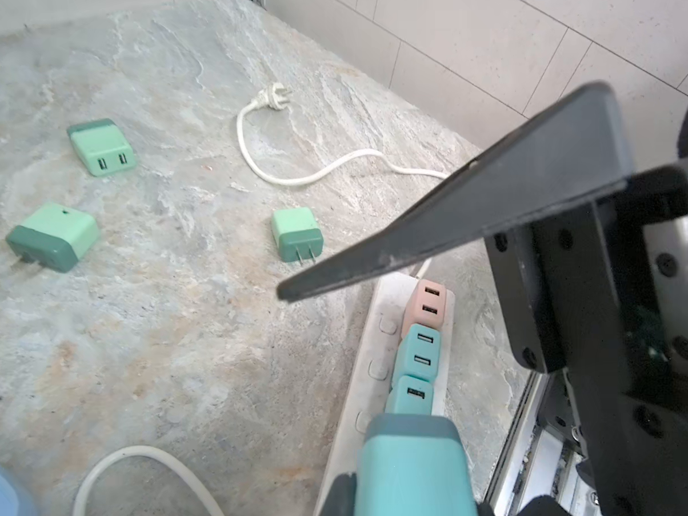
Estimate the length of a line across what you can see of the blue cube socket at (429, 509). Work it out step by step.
Actual span ≈ 2.5 cm
Edges: (355, 509), (476, 509)
Span in pixels = 476 − 355 = 121 px
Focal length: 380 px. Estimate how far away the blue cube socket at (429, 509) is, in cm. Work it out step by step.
Distance = focal length × actual span ÷ span in pixels = 380 × 2.5 ÷ 121 = 7.9 cm
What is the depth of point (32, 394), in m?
0.264
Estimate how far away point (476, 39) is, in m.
0.591
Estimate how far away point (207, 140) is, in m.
0.451
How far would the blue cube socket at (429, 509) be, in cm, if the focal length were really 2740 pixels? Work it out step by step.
Distance = focal length × actual span ÷ span in pixels = 2740 × 2.5 ÷ 121 = 56.6 cm
